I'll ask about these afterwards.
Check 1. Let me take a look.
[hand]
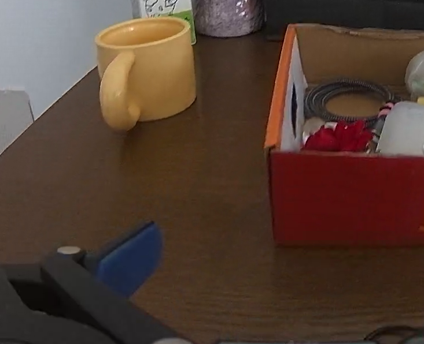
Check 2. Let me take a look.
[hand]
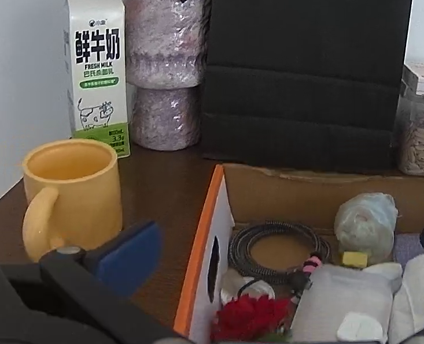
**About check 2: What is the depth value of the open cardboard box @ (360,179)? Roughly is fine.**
390 mm.

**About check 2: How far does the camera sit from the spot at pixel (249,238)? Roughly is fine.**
402 mm.

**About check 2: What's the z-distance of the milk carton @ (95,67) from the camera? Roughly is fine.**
511 mm.

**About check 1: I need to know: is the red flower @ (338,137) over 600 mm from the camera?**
Nope.

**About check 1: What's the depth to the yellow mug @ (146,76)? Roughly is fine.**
374 mm.

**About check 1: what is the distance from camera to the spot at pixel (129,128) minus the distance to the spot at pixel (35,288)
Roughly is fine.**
279 mm.

